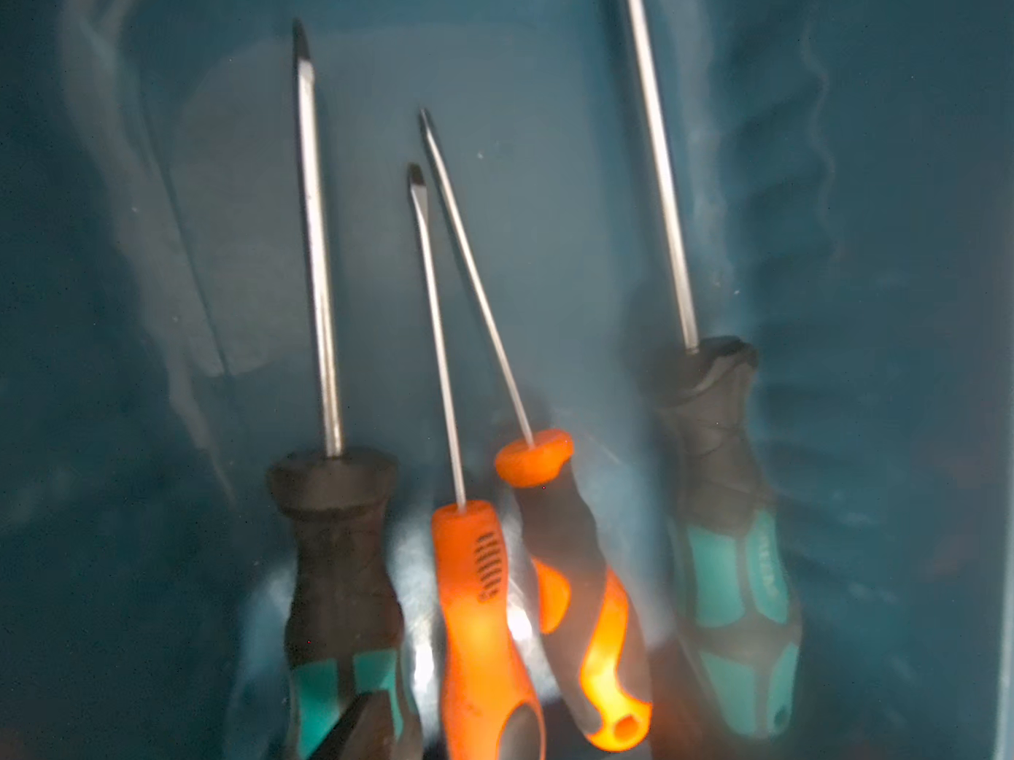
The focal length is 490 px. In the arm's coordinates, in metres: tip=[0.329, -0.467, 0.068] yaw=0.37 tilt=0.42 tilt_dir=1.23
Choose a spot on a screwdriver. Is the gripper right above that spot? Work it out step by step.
Screwdriver: at (592, 639)
Where the gripper would land: (505, 640)
Offset right in the picture ≈ 0.019 m
Offset up in the picture ≈ 0.001 m
Picture right, in the arm's axes = (cos(yaw), sin(yaw)) = (cos(0.37), sin(0.37)) = (0.932, 0.362)
Picture up, in the arm's axes = (-sin(yaw), cos(yaw)) = (-0.362, 0.932)
Move = offset right × picture right + offset up × picture up = 0.019 × (0.932, 0.362) + 0.001 × (-0.362, 0.932) = (0.017, 0.008) m
Goal = tip + move = (0.329, -0.467) + (0.017, 0.008) = (0.346, -0.459) m
Length of the move = √(0.017² + 0.008²) = 0.019 m
Lined up (within 0.02 m)? 0.019 < 0.02, so yes
